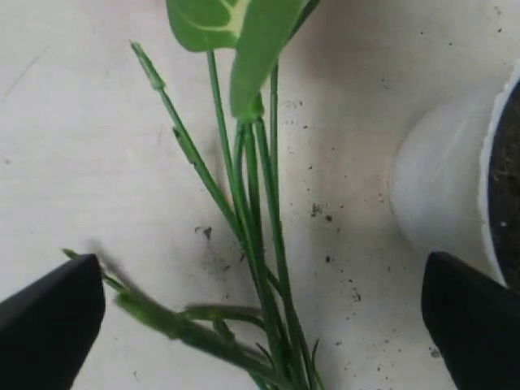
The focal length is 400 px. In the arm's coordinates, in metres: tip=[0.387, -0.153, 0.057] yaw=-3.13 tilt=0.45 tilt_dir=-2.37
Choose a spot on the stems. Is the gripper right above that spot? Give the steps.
Stems: pixel (256, 204)
Spot straight below the gripper: (216, 240)
Error right in the picture ≈ 0.016 m
Error up in the picture ≈ 0.016 m
Picture right, in the arm's axes = (cos(yaw), sin(yaw)) = (cos(-3.13), sin(-3.13)) = (-1.000, -0.012)
Picture up, in the arm's axes = (-sin(yaw), cos(yaw)) = (0.012, -1.000)
Move = error right · picture right + error up · picture up = 0.016 · (-1.000, -0.012) + 0.016 · (0.012, -1.000) = (-0.016, -0.016) m
Target = tip + move = (0.387, -0.153) + (-0.016, -0.016) = (0.371, -0.169) m
Distance to move = √((-0.016)² + (-0.016)²) = 0.023 m
Lined up (within 0.02 m)? 0.023 ≥ 0.02, so no
